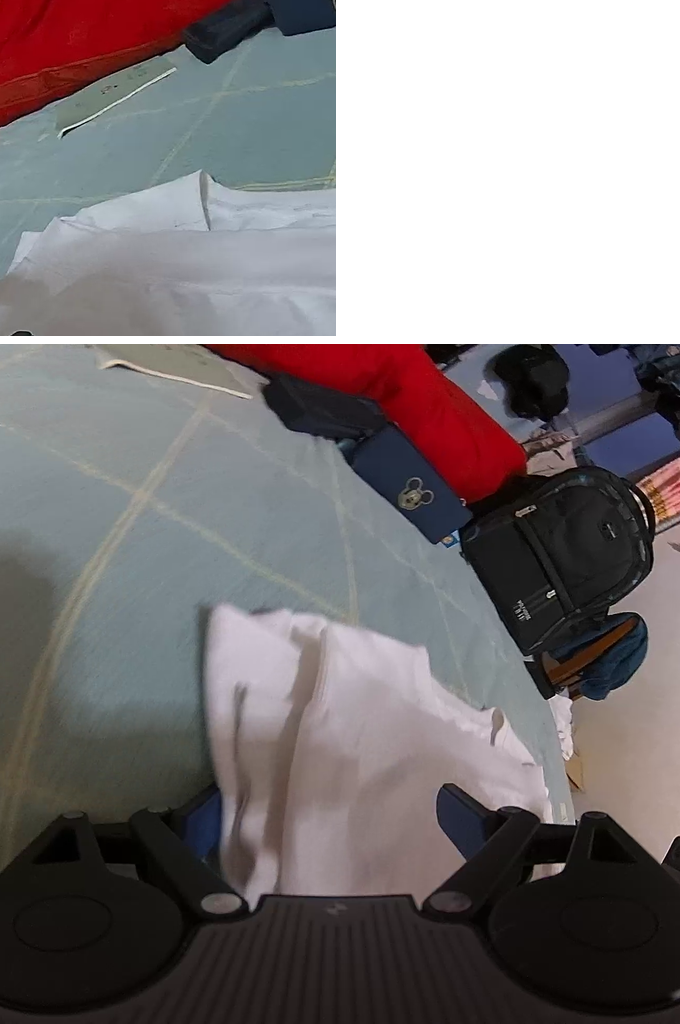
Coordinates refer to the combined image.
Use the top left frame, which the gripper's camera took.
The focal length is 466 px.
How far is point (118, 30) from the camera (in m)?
0.673
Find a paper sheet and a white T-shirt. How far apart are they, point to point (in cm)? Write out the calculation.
Paper sheet: pixel (115, 96), depth ≈ 61.6 cm
White T-shirt: pixel (327, 302), depth ≈ 18.1 cm
Offset across the image ≈ 26.6 cm
Depth offset = 61.6 − 18.1 = 43.5 cm
Straight-line distance = √(offset across the image² + depth offset²) = √(26.6² + 43.5²) = 51.0 cm
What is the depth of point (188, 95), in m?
0.498
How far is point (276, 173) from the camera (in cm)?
31.1
